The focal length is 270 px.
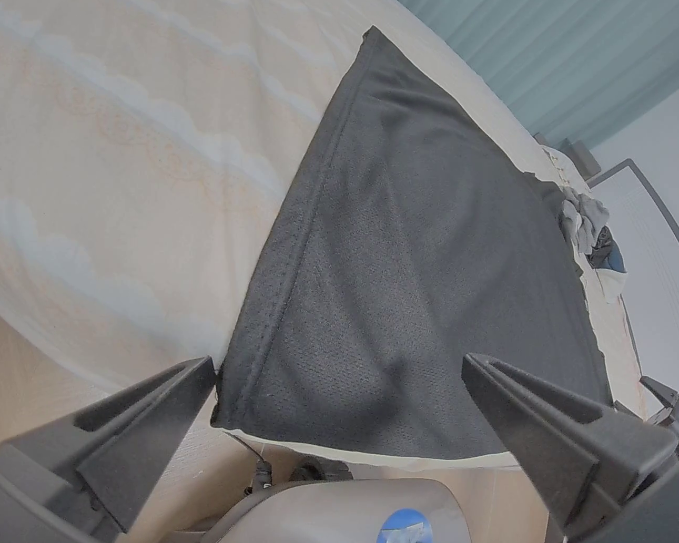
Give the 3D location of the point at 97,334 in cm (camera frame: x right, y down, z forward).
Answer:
(-9.3, 2.8, 8.5)

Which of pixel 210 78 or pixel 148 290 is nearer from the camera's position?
pixel 148 290

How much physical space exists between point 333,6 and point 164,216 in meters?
0.421

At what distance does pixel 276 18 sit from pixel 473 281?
293 mm

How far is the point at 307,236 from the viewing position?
0.119 metres

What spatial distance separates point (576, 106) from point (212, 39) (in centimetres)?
209.8

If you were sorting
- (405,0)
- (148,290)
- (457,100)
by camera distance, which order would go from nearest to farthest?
(148,290)
(457,100)
(405,0)

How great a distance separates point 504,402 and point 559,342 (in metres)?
0.308

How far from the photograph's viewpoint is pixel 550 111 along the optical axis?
1272 mm

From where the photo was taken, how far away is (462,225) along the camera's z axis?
0.216m

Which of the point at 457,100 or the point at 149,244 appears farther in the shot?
the point at 457,100

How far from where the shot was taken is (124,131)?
8.8 centimetres

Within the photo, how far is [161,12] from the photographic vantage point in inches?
4.36

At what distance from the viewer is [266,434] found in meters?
0.096

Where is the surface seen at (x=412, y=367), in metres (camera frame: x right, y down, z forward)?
(0.038, 0.051, 0.139)

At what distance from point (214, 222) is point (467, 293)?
17.4 centimetres

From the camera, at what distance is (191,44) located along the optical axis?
0.118m

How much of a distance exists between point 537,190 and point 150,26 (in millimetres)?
644

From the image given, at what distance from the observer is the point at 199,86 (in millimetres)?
114

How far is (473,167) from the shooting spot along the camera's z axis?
11.06 inches

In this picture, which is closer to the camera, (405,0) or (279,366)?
(279,366)

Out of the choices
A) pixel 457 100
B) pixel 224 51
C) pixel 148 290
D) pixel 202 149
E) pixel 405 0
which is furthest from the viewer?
pixel 405 0

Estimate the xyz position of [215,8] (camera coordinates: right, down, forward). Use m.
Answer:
(-0.100, -0.204, 0.142)
